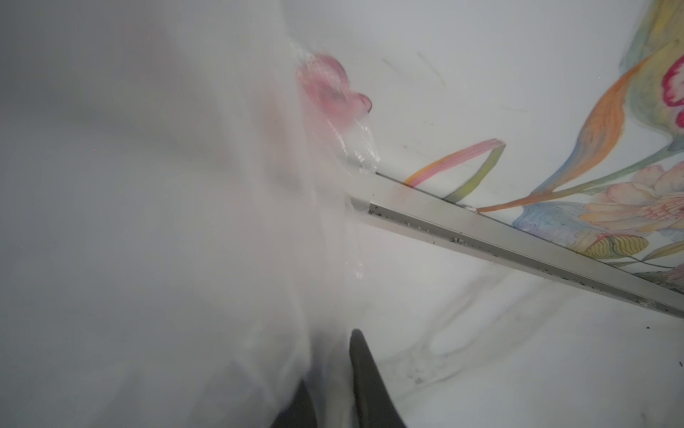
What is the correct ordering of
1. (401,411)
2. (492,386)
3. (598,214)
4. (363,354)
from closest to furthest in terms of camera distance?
1. (363,354)
2. (401,411)
3. (492,386)
4. (598,214)

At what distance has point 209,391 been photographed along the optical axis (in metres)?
0.082

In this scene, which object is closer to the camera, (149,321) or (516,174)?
(149,321)

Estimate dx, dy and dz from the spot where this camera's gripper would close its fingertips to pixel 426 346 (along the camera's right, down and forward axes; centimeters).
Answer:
(4.3, 1.4, 2.4)

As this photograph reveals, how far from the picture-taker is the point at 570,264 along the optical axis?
211mm

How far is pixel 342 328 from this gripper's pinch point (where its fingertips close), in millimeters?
10

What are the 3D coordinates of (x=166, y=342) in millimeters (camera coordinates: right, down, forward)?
(-58, 42, 81)

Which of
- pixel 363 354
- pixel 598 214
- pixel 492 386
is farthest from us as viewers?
pixel 598 214

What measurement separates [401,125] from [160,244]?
12.1 cm

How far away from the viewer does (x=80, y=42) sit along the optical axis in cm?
9.8

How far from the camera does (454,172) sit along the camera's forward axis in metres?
0.157

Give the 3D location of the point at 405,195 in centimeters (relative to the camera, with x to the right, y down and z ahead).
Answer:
(4.4, -0.8, 16.0)

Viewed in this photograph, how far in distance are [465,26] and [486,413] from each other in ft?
0.541

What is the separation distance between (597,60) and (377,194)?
0.107 meters

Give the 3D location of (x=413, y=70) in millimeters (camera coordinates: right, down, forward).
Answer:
(33, -57, 105)

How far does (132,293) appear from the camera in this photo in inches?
3.20

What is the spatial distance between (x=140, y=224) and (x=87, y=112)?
0.052 metres

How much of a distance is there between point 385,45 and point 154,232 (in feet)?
0.369

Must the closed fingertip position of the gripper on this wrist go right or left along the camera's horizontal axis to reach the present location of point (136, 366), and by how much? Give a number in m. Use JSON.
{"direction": "left", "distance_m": 0.065}

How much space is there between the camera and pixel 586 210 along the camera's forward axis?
17.6 centimetres

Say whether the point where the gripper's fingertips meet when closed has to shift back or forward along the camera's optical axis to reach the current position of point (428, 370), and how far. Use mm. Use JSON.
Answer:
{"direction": "forward", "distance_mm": 20}

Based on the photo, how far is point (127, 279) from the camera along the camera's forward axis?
0.082 metres

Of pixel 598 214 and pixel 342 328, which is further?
pixel 598 214

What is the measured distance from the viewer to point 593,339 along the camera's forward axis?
0.576ft

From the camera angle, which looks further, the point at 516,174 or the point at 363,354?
the point at 516,174

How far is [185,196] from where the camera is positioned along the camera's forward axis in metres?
0.097

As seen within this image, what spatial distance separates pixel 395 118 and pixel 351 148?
1.12 inches
